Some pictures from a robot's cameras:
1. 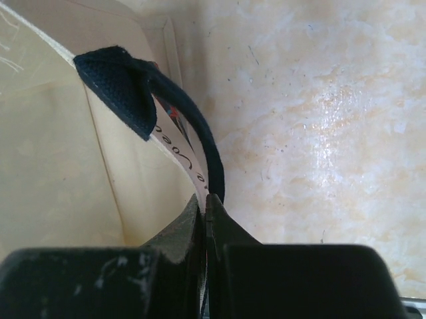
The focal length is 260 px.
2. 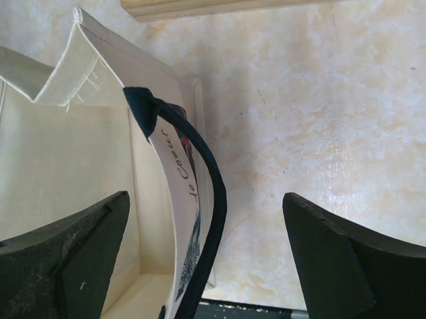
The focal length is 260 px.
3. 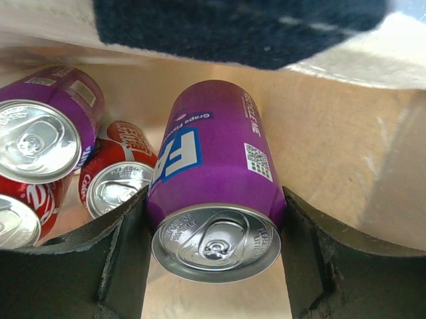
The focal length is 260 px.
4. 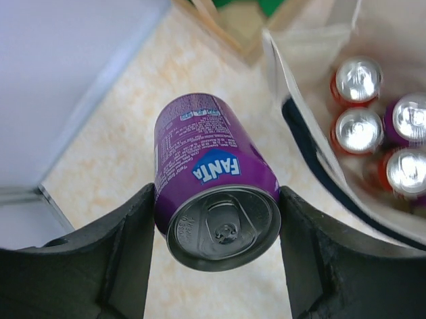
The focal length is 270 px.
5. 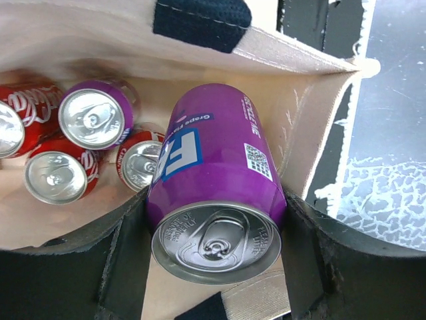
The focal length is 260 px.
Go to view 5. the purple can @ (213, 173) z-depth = 0.10 metres
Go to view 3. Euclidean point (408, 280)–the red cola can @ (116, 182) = 0.17 metres
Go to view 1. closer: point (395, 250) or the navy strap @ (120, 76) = The navy strap @ (120, 76)
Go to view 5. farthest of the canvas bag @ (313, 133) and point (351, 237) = The canvas bag @ (313, 133)
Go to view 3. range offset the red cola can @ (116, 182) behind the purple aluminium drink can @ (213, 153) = 0.07 metres
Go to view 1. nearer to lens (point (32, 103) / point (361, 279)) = Point (361, 279)
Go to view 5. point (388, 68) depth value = 0.37 metres
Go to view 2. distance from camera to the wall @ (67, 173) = 0.31 metres
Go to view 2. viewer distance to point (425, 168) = 0.35 metres
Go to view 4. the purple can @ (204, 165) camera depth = 0.12 metres
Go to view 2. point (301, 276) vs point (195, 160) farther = Point (195, 160)
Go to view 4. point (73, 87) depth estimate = 0.58 metres
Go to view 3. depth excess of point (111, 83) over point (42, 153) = 0.09 metres
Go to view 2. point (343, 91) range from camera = 0.37 metres
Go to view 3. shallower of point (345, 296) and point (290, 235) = Point (345, 296)
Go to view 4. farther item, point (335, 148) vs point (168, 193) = Point (335, 148)
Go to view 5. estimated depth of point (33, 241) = 0.24 metres
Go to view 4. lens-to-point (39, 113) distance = 0.56 metres
